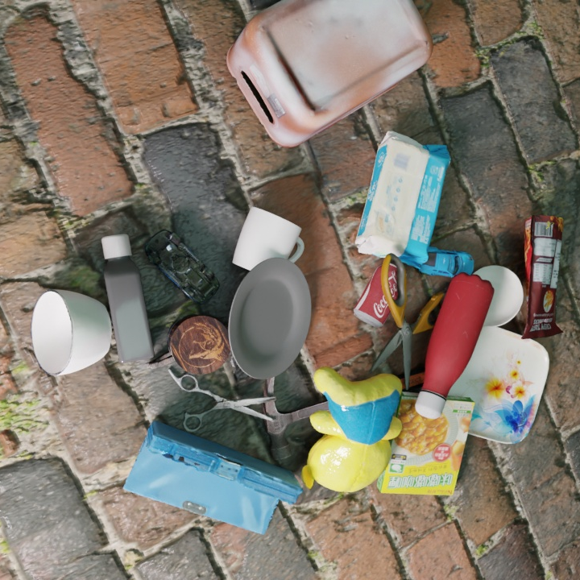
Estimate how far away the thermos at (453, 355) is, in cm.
117.6
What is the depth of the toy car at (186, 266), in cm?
107.2
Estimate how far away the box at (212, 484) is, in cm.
107.2
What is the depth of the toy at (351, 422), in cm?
111.1
